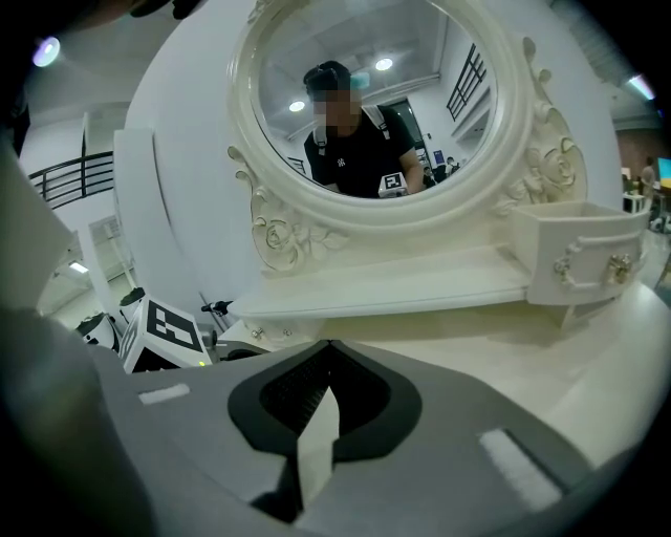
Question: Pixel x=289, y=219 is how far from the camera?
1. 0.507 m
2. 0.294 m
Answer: 2

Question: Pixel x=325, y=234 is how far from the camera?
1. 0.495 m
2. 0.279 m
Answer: 2

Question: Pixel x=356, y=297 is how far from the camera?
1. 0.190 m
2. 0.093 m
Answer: 1

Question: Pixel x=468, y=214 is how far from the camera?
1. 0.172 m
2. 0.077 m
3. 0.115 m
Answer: 1

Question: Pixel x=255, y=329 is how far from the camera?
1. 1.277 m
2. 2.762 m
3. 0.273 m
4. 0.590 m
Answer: 3

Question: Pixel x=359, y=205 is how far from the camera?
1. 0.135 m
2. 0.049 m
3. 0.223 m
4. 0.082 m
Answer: 3

